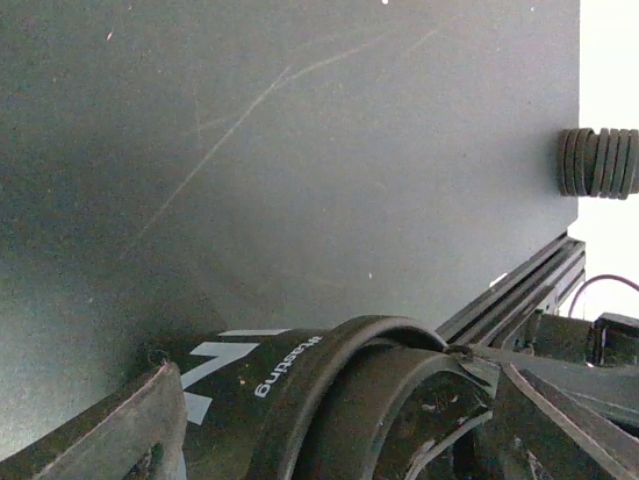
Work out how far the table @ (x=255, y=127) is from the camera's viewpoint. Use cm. 20.1
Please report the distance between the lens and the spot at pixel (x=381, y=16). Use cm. 26.5
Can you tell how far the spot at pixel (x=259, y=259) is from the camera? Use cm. 20.9
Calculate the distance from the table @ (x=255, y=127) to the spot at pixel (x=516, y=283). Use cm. 38.1
